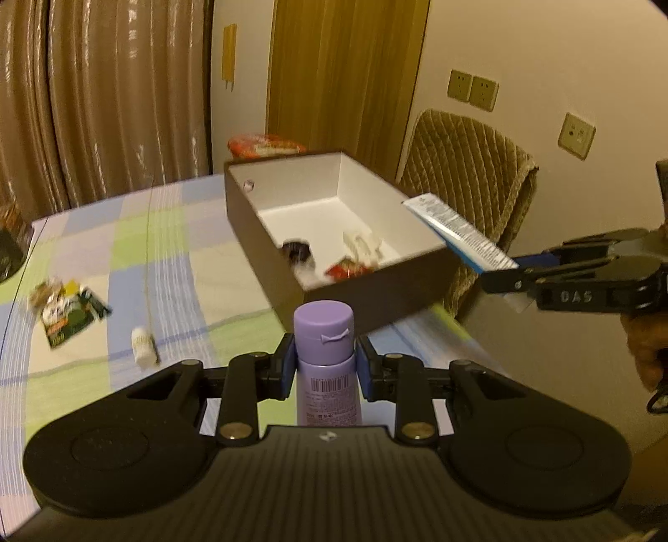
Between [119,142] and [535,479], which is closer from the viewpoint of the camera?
[535,479]

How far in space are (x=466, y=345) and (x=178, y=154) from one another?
1.485 m

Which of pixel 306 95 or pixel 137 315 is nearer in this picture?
pixel 137 315

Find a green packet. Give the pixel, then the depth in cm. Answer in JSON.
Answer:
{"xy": [69, 319], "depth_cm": 31.0}

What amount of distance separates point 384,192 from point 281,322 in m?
0.279

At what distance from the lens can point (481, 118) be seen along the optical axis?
27.84 inches

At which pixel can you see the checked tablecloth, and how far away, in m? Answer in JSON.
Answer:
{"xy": [167, 234], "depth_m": 0.503}

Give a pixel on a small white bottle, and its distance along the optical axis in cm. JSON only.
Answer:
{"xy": [144, 348], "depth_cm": 30.1}

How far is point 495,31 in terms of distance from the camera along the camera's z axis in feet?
1.800

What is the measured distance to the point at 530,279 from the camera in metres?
0.169

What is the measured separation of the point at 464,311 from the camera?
951 mm

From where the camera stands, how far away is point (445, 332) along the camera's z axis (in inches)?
15.50

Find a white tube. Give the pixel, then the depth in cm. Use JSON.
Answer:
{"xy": [457, 229], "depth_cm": 24.1}

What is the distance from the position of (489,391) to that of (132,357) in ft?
1.229

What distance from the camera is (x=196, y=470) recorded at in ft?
0.153

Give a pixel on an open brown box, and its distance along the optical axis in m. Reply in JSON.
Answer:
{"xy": [368, 292], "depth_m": 0.321}

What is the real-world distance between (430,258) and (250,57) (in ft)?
2.531

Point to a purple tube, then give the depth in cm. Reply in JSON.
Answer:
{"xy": [324, 357], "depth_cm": 12.5}

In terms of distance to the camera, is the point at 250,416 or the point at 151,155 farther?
the point at 151,155

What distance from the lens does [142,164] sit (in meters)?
1.280

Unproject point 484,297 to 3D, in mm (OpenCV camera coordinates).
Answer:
(477, 94, 868)

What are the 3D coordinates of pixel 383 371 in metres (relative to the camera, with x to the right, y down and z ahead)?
(0.019, 0.036, 0.102)

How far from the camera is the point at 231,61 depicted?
0.847 meters
